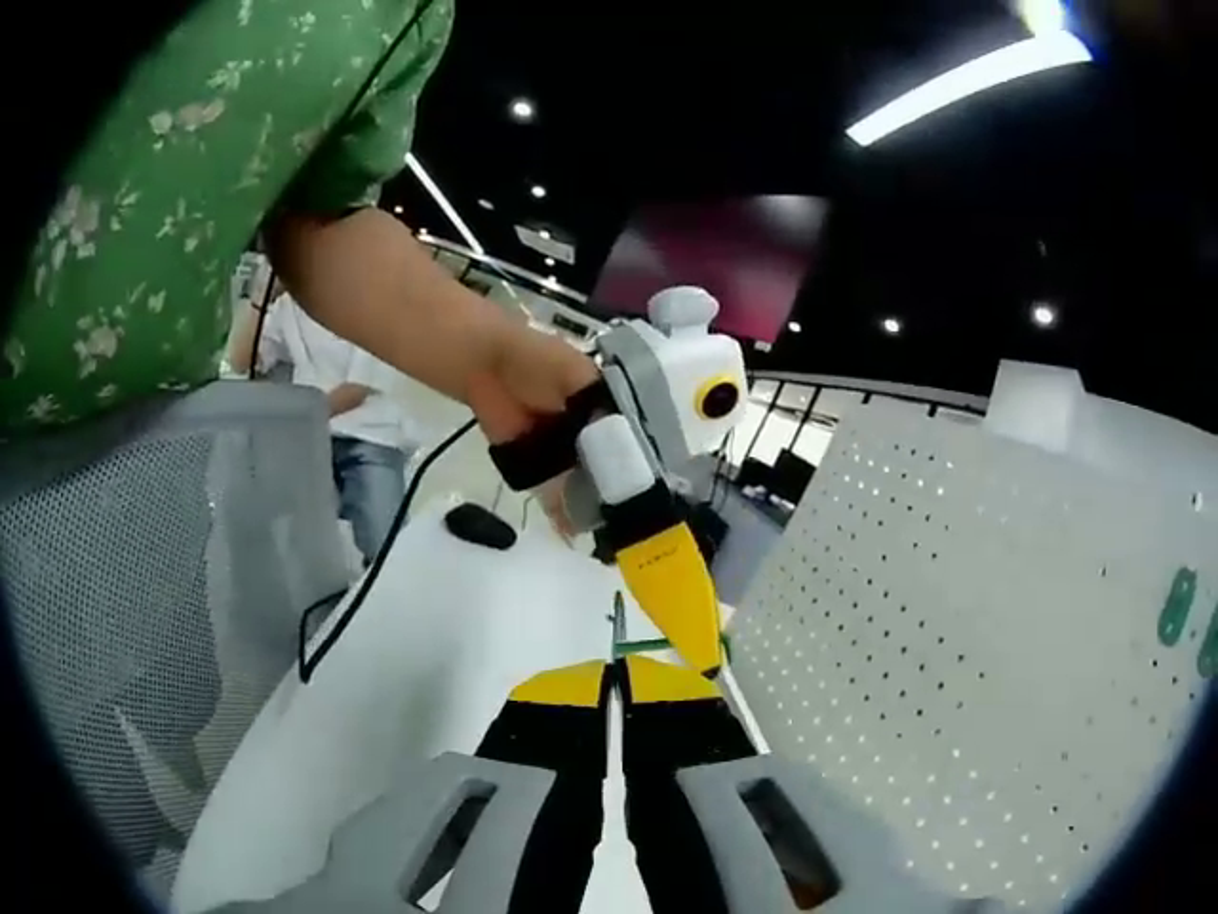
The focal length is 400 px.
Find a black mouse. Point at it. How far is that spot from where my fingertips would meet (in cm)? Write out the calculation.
Where the fingertips would meet: at (648, 635), depth: about 12.8 cm
Black mouse: at (482, 526), depth: about 49.8 cm
Ahead = object depth - fingertip depth = 49.8 - 12.8 = 37.0 cm
Right of the fingertips: about -18.3 cm
Down from the fingertips: about 1.6 cm
Distance = sqrt(ahead^2 + right^2 + down^2) = sqrt(37.0^2 + (-18.3)^2 + 1.6^2) = 41.3 cm
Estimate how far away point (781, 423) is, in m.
5.51
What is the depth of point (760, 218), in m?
0.64
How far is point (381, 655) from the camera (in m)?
0.25
